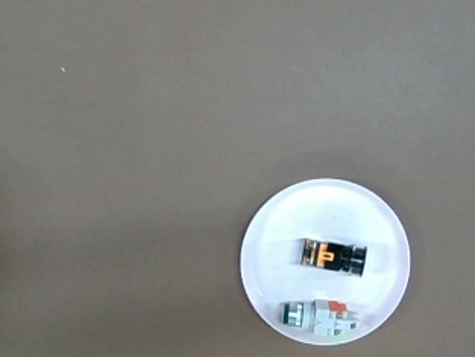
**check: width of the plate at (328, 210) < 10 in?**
yes

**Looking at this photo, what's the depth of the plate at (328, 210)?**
Roughly 65.0 cm from the viewpoint.

